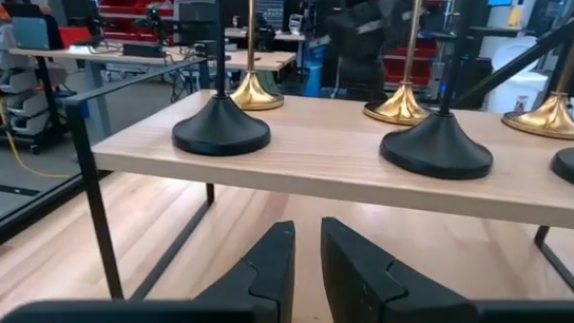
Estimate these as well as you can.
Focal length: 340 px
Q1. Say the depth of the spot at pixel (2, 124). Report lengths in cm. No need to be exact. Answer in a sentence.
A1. The spot at pixel (2, 124) sits 257 cm from the camera.

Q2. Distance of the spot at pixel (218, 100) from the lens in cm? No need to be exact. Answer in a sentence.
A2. Seen from the camera, the spot at pixel (218, 100) lies at a depth of 24 cm.

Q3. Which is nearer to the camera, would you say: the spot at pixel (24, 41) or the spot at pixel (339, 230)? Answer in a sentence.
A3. Between the spot at pixel (24, 41) and the spot at pixel (339, 230), the one more in the foreground is the spot at pixel (339, 230).

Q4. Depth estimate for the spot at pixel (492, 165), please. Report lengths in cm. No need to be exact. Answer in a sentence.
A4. Measured from the camera, the spot at pixel (492, 165) is 21 cm away.

